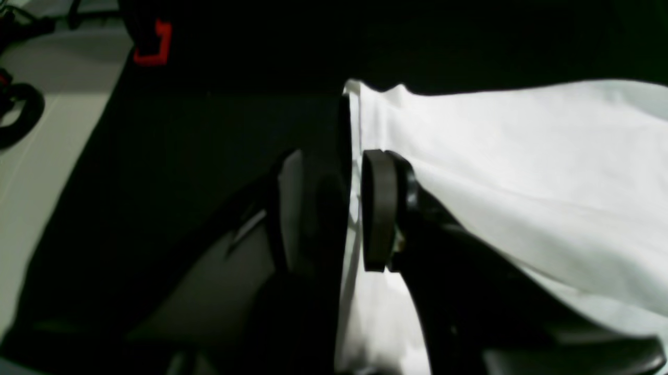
the point at (x=314, y=268) depth value (centimetres) = 17.4
depth to the point at (x=593, y=36) (centimetres) = 24.0
the point at (x=175, y=179) camera depth (centimetres) = 21.1
viewer distance to the point at (x=117, y=66) (centimetres) = 27.3
viewer distance to the point at (x=445, y=35) (centimetres) = 25.6
estimated depth of the point at (x=504, y=77) (centimetres) = 22.6
